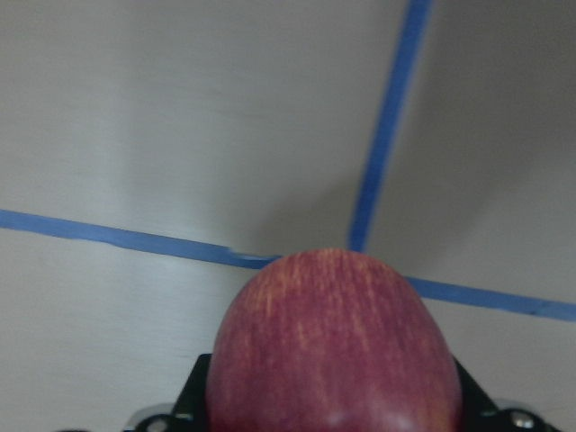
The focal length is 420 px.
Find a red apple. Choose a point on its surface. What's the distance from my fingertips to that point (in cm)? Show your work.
Where the fingertips would meet: at (322, 367), depth ≈ 16.0 cm
Red apple: at (328, 344), depth ≈ 10.9 cm
Ahead = object depth - fingertip depth = 10.9 - 16.0 = -5.1 cm
Right of the fingertips ≈ -0.2 cm
Down from the fingertips ≈ -2.4 cm
Straight-line distance = sqrt(ahead^2 + right^2 + down^2) = sqrt((-5.1)^2 + (-0.2)^2 + (-2.4)^2) = 5.6 cm
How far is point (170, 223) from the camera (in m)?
0.21
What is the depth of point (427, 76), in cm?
18.6
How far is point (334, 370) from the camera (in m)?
0.10
